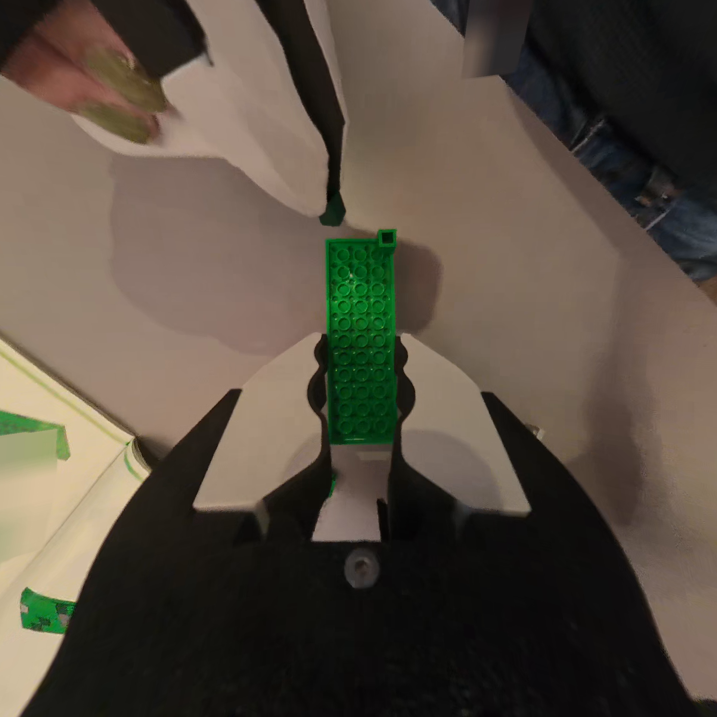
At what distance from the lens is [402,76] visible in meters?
0.181

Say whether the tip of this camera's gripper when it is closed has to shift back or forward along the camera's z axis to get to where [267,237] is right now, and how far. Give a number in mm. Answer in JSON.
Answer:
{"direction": "forward", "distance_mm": 34}

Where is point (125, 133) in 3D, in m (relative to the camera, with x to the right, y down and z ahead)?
(-0.058, -0.056, 0.075)

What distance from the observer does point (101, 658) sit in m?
0.043

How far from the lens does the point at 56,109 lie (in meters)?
0.170

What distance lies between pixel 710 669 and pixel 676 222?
0.308 metres

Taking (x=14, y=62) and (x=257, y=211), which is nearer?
(x=14, y=62)

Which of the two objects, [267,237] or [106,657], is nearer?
[106,657]

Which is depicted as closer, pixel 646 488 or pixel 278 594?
pixel 278 594

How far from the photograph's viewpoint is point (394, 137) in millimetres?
181

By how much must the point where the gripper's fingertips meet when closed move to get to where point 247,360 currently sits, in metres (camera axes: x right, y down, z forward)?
(-0.066, 0.010, 0.034)

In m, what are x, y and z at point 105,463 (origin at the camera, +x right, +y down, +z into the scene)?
(-0.145, 0.060, 0.172)

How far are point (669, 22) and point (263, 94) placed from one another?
0.219 metres

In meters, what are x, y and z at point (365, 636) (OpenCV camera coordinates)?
(0.001, 0.039, 0.042)

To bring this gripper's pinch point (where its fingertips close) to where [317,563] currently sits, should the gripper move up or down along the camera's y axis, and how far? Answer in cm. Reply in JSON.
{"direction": "down", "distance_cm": 4.3}

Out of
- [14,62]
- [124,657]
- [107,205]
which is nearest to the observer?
[124,657]

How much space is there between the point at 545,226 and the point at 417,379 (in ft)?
0.518

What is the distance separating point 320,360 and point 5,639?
0.729 feet

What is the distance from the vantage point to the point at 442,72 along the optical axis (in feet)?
0.597

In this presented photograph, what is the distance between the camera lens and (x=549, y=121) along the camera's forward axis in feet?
0.726

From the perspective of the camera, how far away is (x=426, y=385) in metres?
0.096

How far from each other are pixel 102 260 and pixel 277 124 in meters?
0.164

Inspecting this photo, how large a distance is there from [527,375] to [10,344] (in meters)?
0.304

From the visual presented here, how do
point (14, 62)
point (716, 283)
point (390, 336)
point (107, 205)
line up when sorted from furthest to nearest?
1. point (716, 283)
2. point (107, 205)
3. point (390, 336)
4. point (14, 62)

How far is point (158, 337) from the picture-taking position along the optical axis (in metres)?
0.175

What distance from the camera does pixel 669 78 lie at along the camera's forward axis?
16.5cm

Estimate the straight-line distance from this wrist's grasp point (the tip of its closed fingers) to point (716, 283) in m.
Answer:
0.931
